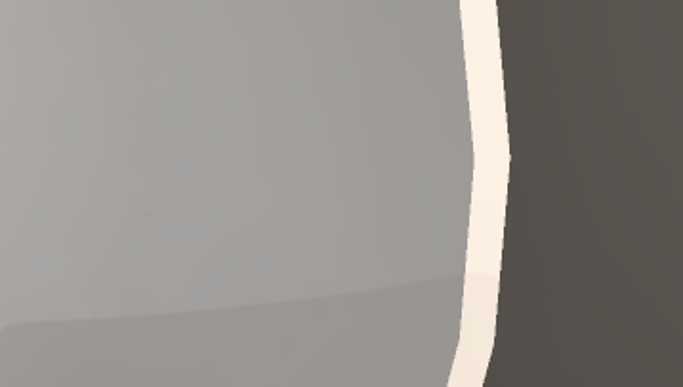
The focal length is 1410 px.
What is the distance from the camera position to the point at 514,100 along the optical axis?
160mm

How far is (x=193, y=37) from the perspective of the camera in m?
0.139

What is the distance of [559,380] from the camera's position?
6.63 inches

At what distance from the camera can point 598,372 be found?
169 mm

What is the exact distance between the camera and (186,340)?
145mm

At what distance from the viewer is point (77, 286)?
150 mm

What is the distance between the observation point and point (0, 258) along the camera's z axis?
0.152 m
